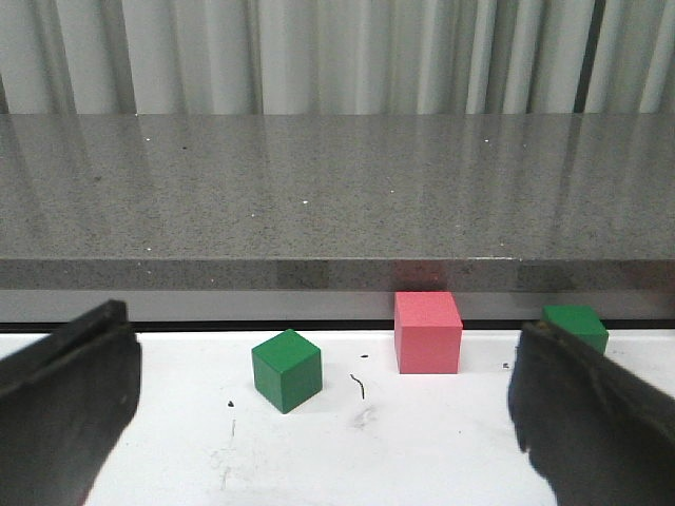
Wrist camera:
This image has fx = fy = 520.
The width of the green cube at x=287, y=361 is 7cm.
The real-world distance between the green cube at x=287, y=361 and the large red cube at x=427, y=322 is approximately 14cm.
